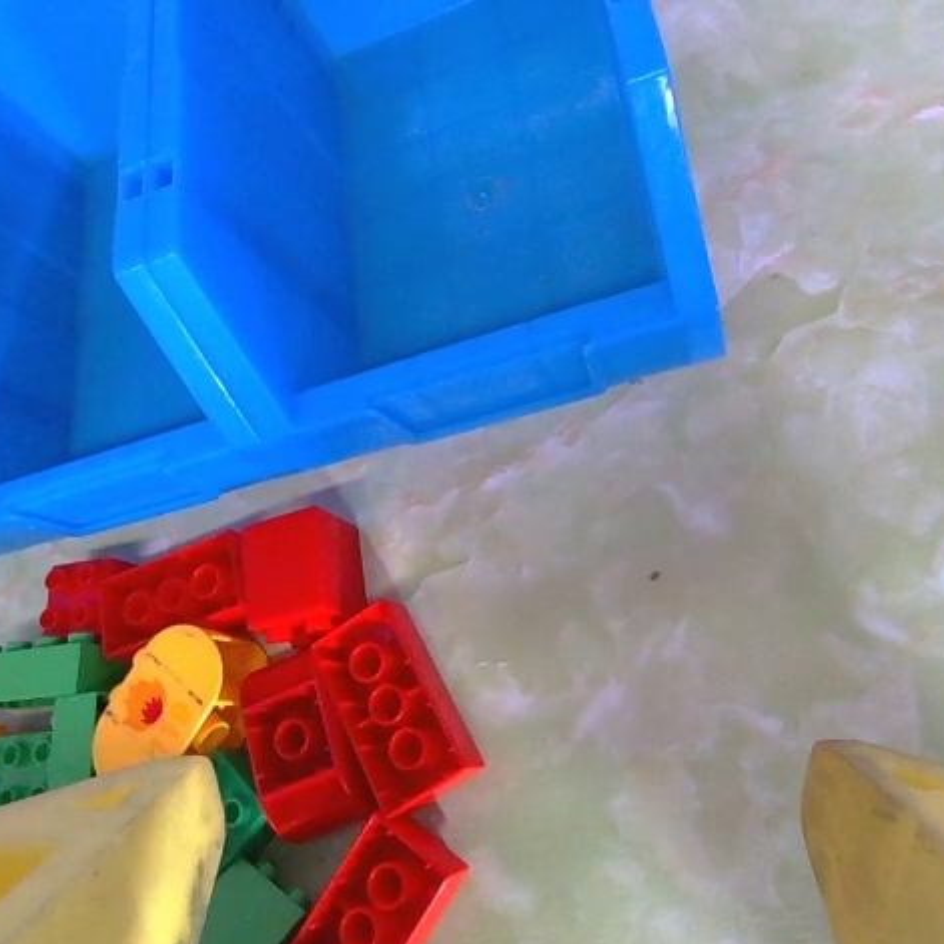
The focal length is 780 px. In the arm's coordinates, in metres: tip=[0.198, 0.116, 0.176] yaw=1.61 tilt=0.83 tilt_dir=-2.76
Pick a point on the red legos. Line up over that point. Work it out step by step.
Red legos: at (351, 700)
Where the gripper would land: (696, 762)
Error right in the picture: about -0.110 m
Error up in the picture: about 0.021 m
Picture right, in the arm's axes = (cos(yaw), sin(yaw)) = (cos(1.61), sin(1.61)) = (-0.039, 0.999)
Picture up, in the arm's axes = (-sin(yaw), cos(yaw)) = (-0.999, -0.039)
Move = error right * picture right + error up * picture up = -0.110 * (-0.039, 0.999) + 0.021 * (-0.999, -0.039) = (-0.017, -0.111) m
Goal = tip + move = (0.198, 0.116) + (-0.017, -0.111) = (0.181, 0.005) m
Length of the move = sqrt((-0.017)^2 + (-0.111)^2) = 0.112 m
Already lined up (within 0.02 m)? 0.112 >= 0.02, so no
